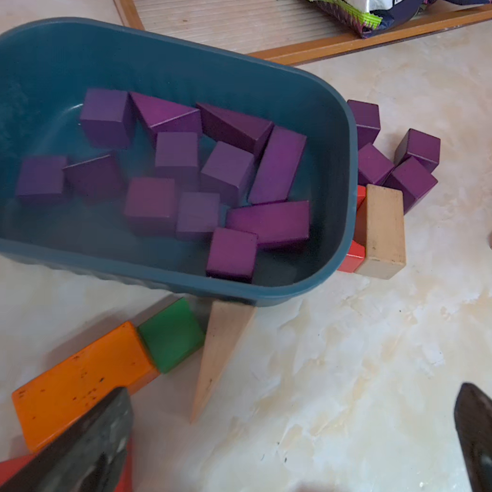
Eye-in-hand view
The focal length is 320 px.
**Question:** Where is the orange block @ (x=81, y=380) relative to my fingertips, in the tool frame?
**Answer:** 4.2 in to the left, 2.1 in down, 1.9 in forward

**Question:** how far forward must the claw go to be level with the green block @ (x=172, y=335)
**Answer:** 3.0 in

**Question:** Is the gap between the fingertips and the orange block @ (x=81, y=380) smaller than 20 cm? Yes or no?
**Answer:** Yes

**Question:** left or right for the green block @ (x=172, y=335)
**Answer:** Left

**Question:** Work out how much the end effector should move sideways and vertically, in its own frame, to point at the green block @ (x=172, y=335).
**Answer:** 2.7 in to the left, 2.2 in down

